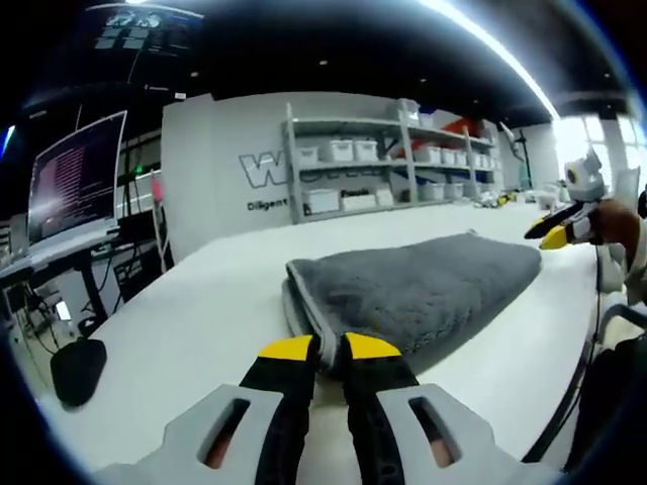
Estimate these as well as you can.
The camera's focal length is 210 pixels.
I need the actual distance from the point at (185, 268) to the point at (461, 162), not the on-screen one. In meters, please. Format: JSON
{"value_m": 3.84}

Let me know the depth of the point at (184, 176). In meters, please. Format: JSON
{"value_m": 2.09}

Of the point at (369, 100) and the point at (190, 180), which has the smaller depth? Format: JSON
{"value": "point at (190, 180)"}

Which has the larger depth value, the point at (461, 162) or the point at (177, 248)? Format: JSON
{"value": "point at (461, 162)"}

